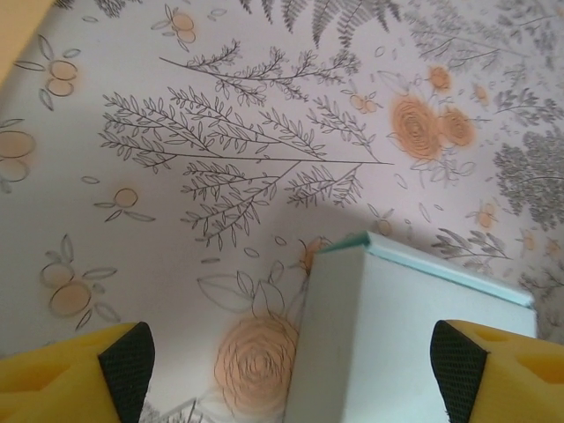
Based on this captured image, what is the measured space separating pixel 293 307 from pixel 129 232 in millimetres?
78

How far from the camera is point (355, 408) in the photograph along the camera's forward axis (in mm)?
115

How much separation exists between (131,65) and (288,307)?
0.130 metres

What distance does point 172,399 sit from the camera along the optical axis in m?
0.128

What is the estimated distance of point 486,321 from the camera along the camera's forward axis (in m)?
0.147

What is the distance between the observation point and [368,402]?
0.117 metres

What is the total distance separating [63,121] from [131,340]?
9.9cm

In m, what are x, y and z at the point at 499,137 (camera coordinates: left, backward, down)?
(-0.167, -0.265, -0.058)

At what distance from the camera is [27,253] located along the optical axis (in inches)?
4.73

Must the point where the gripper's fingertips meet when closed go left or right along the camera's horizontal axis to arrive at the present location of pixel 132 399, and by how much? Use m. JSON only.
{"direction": "left", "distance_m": 0.039}

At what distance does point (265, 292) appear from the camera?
15.4 cm

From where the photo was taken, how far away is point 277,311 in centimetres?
15.4

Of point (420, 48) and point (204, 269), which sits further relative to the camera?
point (420, 48)

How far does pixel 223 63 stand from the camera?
0.174 metres

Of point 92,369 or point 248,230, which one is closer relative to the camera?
point 92,369

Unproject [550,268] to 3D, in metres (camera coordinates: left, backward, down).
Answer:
(-0.196, -0.251, 0.042)

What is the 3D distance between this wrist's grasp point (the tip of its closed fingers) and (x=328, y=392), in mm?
45

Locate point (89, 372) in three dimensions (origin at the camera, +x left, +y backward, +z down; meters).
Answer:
(0.038, -0.067, 0.031)

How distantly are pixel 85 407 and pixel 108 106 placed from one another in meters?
0.120

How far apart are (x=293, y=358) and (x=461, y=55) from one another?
262 millimetres

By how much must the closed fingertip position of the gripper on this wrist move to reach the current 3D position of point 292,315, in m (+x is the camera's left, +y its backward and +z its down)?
(-0.001, -0.063, 0.013)

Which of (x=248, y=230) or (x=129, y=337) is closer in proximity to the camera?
(x=129, y=337)

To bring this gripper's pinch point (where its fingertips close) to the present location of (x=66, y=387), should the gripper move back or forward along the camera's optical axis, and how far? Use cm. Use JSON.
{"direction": "back", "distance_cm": 3.3}

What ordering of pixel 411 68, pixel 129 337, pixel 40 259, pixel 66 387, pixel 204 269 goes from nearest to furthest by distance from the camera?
pixel 66 387, pixel 129 337, pixel 40 259, pixel 204 269, pixel 411 68

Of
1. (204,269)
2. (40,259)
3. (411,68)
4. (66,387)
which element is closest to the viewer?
(66,387)

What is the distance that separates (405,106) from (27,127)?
20.6 cm

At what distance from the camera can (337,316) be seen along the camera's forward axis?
133 millimetres
